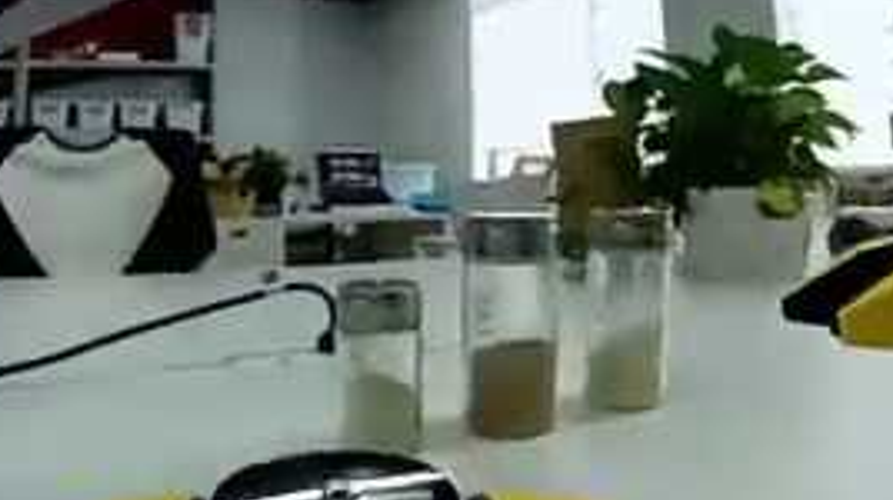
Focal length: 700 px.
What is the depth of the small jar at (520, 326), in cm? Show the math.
Real span ≈ 5.3 cm
Edge pixels: (464, 326), (558, 326)
Span in pixels = 558 − 464 = 94 px
Depth = focal length × real span / span in pixels = 700 × 5.3 / 94 = 39.5 cm
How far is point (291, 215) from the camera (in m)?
3.257
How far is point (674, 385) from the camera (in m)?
0.445
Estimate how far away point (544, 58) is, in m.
3.896
